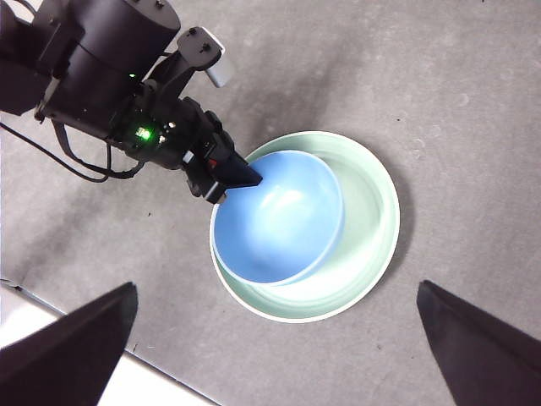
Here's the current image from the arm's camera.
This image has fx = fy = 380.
**Is the gripper currently left of the green plate near (357, 264)?
[a] Yes
[b] No**
[a]

**Straight-line distance from the fingertips of the gripper to the blue bowl near (279, 227): at most 100 mm?
[a] Yes
[b] No**
[b]

